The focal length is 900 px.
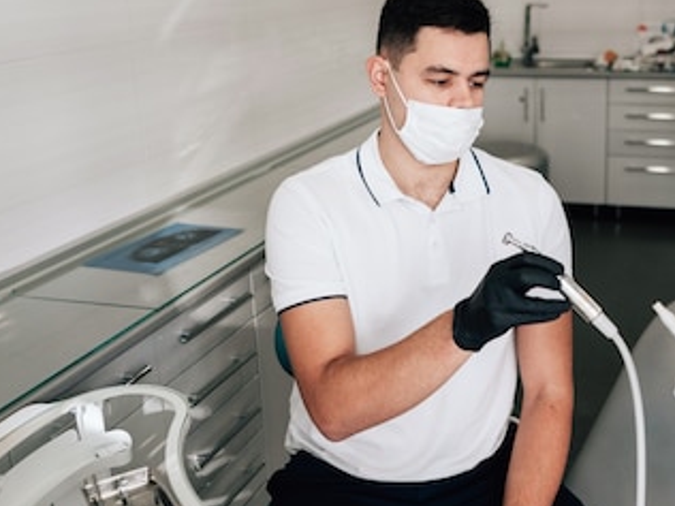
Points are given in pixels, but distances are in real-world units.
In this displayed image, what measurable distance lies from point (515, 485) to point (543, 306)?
527mm

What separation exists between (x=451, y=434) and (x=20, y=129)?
1158 millimetres

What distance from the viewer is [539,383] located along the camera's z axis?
1.64 m

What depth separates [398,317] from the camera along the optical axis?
5.37ft

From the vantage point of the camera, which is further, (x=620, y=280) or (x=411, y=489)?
(x=620, y=280)

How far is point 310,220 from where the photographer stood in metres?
1.59

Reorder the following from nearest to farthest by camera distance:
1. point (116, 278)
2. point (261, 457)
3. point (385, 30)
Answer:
point (385, 30) → point (116, 278) → point (261, 457)

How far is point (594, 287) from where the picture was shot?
163 inches

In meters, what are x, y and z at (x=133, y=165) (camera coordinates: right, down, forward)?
(-0.54, -0.24, 2.45)

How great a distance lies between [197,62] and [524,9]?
3256mm

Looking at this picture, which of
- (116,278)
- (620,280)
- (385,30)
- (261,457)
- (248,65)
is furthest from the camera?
(620,280)

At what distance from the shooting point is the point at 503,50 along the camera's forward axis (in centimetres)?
547

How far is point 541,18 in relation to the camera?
535 cm

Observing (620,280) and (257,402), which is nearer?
(257,402)

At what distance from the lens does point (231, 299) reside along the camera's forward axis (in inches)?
84.6

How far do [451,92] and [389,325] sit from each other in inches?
17.1

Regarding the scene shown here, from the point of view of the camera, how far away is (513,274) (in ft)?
3.76

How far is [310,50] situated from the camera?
11.1 ft

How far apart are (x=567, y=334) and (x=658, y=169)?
3.52m

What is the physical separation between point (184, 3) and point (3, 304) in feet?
3.58

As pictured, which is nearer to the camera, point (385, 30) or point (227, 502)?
point (385, 30)

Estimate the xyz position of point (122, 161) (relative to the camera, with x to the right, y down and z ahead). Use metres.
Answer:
(-0.55, -0.24, 2.40)

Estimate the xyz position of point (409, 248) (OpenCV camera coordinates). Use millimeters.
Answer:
(132, -8, 1635)
